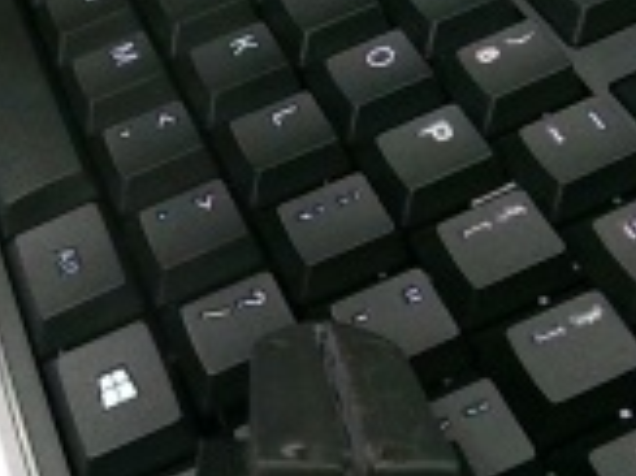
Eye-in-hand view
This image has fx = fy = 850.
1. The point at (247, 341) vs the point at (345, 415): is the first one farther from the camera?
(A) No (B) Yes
B
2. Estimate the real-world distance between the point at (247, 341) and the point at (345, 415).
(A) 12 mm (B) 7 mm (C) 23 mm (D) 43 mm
D
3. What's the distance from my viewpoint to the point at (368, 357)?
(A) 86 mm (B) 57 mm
A
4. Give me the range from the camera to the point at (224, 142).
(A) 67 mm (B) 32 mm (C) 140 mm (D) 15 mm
C
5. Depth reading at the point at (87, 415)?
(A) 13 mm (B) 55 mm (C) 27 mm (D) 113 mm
D
